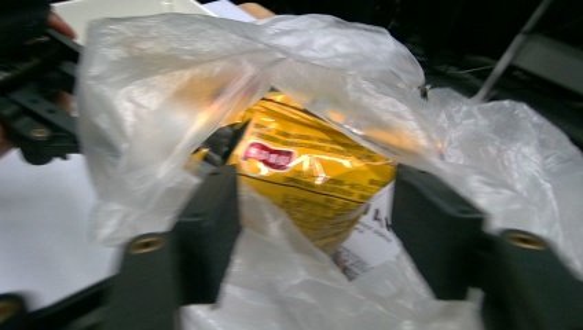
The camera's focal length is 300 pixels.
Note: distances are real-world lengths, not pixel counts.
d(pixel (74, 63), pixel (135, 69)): 3.8 in.
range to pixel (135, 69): 5.1 in.
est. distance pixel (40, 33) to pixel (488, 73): 82.2 in.
